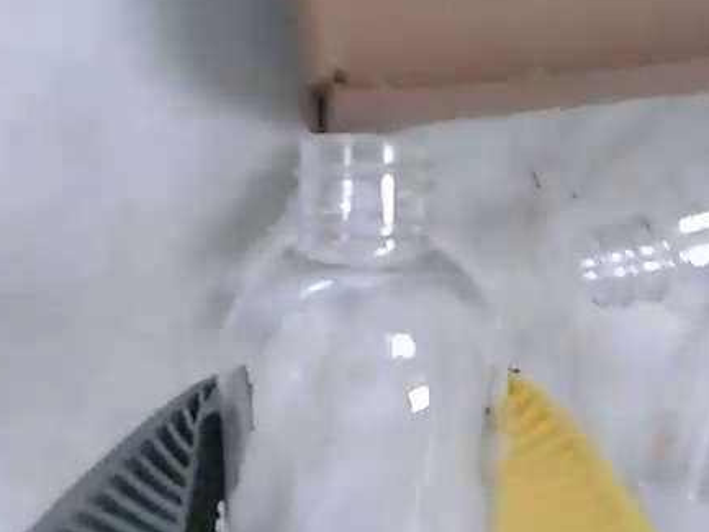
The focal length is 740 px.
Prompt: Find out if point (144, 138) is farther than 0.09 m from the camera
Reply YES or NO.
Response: YES

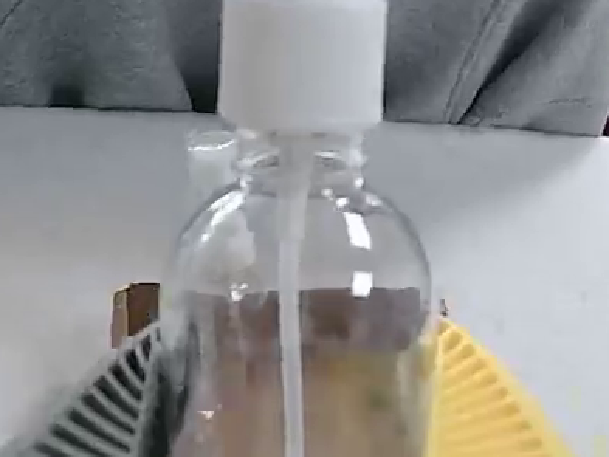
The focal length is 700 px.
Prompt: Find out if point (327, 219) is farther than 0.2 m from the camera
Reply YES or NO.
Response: NO

